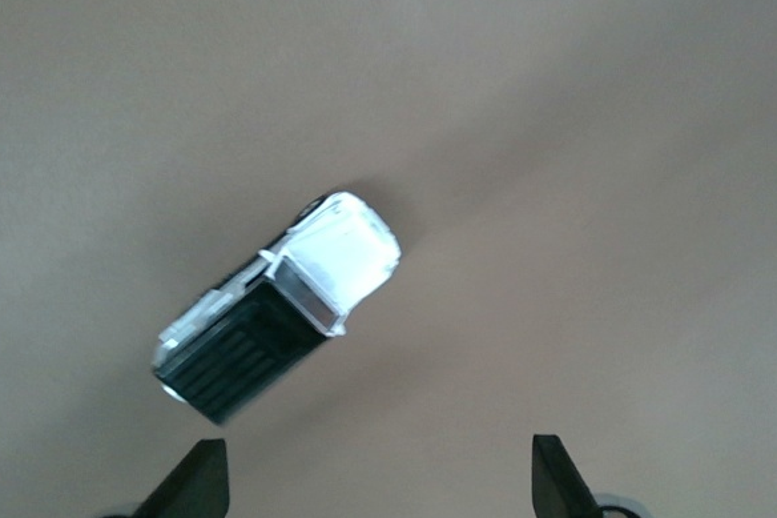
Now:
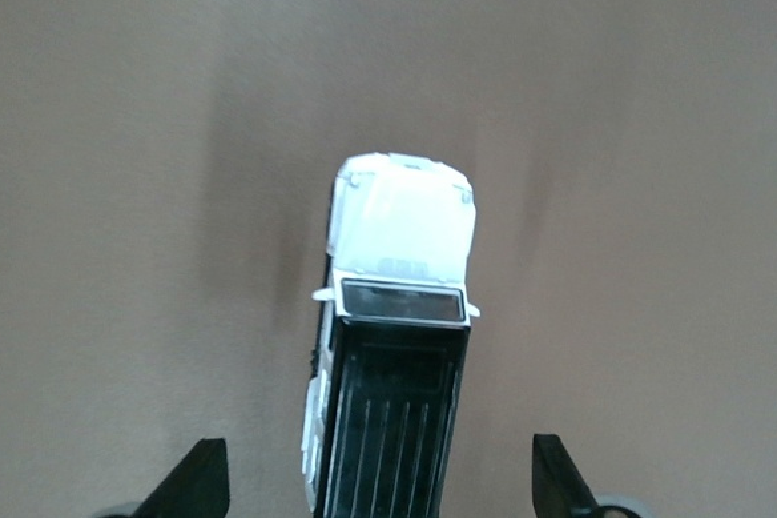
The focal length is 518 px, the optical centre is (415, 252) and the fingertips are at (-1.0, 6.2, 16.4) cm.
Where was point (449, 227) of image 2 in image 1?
[364, 275]
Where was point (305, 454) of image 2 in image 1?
[172, 329]
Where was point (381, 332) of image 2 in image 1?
[282, 301]
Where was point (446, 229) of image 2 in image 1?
[361, 275]
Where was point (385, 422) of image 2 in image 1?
[241, 349]
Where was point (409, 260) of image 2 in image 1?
[329, 275]
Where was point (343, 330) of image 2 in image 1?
[262, 284]
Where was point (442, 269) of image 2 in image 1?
[341, 294]
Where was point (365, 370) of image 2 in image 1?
[254, 315]
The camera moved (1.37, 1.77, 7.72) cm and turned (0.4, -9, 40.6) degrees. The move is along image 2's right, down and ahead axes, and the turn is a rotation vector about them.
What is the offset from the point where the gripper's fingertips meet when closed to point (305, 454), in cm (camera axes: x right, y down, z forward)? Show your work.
In image 1: (172, 329)
Lens distortion: small
Corrected for the turn = (172, 329) rotated by (-0.4, 9, -40.6) degrees = (361, 435)
Parallax in x = 361 - 305 = 56 px
Pixels from centre = 361 - 415 = -54 px
Depth = (focal length × move right - pixels from centre × move ahead) / parallax = (518 × 1.37 - (-54) × 7.72) / 56 = (709.66 - (-416.88)) / 56 = 1126.54 / 56 = 20.1 cm
Right of the camera = (x - centre x) × depth / focal length = (305 - 415) × 20.1 / 518 = -4.3 cm
Down from the camera = (y - centre y) × depth / focal length = (454 - 252) × 20.1 / 518 = 7.8 cm
Offset = (right, down, depth) - fingertips = (-4.3, 7.8, 20.1) - (-1.0, 6.2, 16.4) = (-3.3, 1.6, 3.7) cm
Is that point where the fingertips would close? no
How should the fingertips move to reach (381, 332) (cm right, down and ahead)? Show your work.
In image 1: (282, 301)
Lens distortion: small
Corrected for the turn = (282, 301) rotated by (-0.4, 9, -40.6) degrees = (423, 349)
Parallax in x = 423 - 381 = 42 px
Pixels from centre = 423 - 415 = 8 px
Depth = (focal length × move right - pixels from centre × move ahead) / parallax = (518 × 1.37 - 8 × 7.72) / 42 = (709.66 - 61.76) / 42 = 647.9 / 42 = 15.4 cm
Right of the camera = (x - centre x) × depth / focal length = (381 - 415) × 15.4 / 518 = -1.0 cm
Down from the camera = (y - centre y) × depth / focal length = (332 - 252) × 15.4 / 518 = 2.4 cm
Offset = (right, down, depth) - fingertips = (-1.0, 2.4, 15.4) - (-1.0, 6.2, 16.4) = (0.0, -3.8, -1.0) cm
Is that point where the fingertips would close? no
